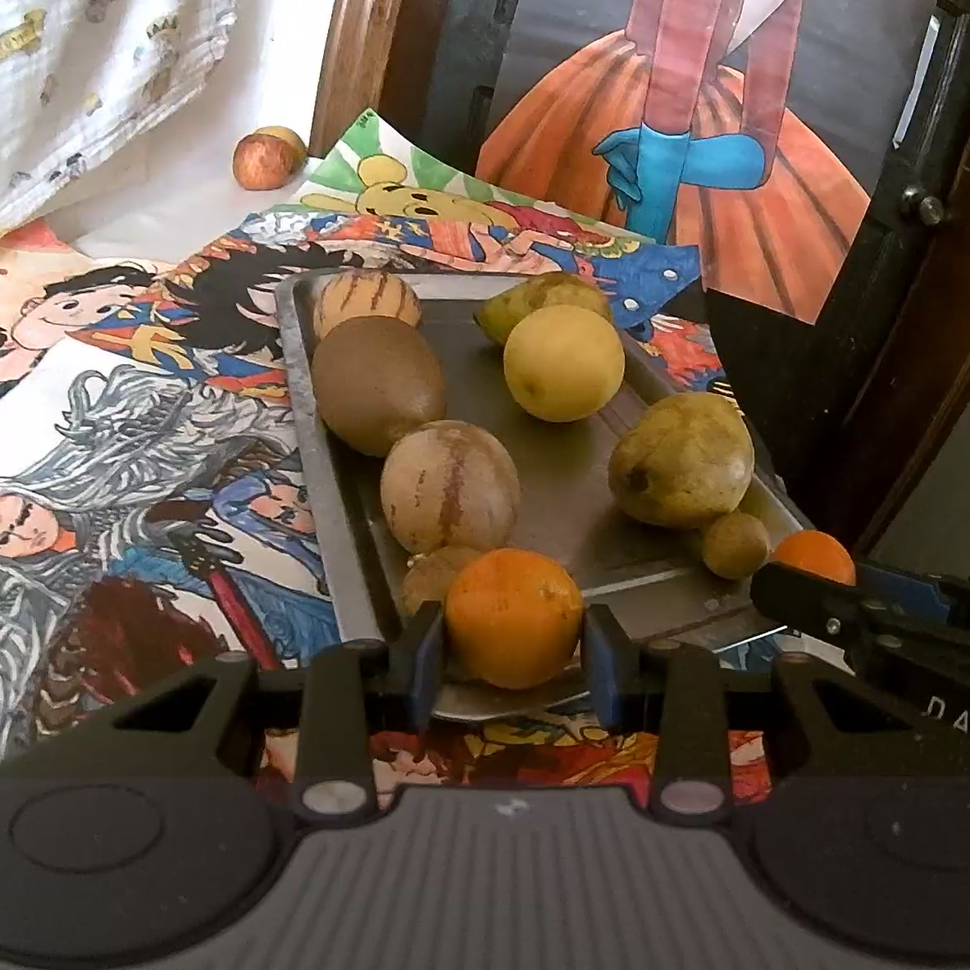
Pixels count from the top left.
Approaching the yellow round fruit located at (565, 361) to sweep it over to the brown oval fruit located at (378, 383): come at it from the left or right, in camera terms? -> right
To slide the yellow round fruit located at (565, 361) toward the brown oval fruit located at (378, 383), which way do I push it, right or left, from the camera's view? -> left
